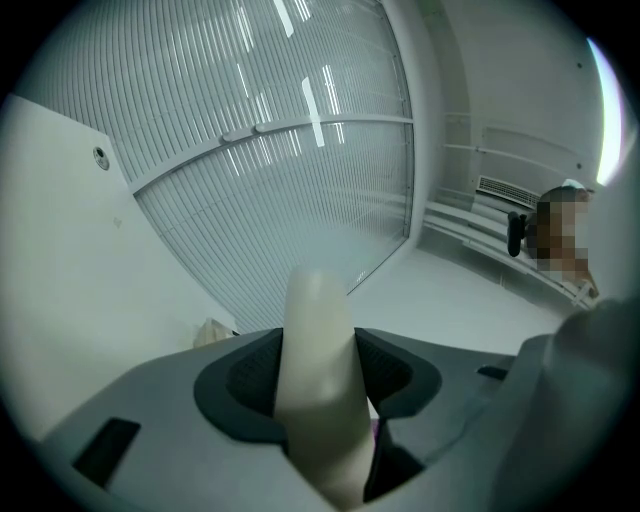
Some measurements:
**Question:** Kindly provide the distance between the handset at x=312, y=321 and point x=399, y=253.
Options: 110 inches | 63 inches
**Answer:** 63 inches

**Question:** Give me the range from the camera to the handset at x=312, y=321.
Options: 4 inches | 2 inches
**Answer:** 4 inches

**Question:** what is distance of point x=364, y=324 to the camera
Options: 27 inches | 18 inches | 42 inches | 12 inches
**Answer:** 42 inches

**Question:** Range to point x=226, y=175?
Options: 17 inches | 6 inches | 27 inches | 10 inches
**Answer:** 17 inches

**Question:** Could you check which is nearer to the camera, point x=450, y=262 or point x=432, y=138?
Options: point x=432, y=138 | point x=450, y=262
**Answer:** point x=432, y=138

